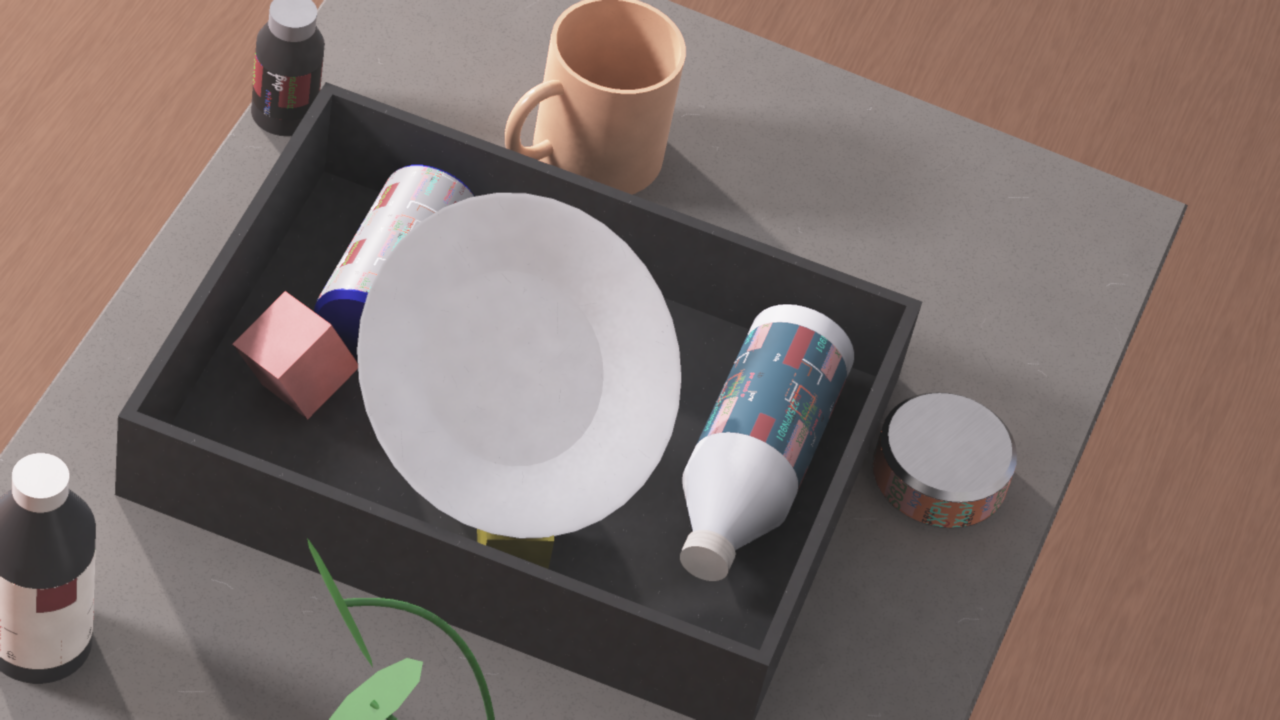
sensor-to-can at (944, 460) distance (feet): 7
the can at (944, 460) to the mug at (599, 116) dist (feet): 1
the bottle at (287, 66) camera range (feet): 7
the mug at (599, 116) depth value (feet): 7
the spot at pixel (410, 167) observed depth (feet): 7
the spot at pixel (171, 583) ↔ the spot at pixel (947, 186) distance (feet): 2
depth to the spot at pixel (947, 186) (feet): 8
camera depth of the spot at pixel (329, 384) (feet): 7
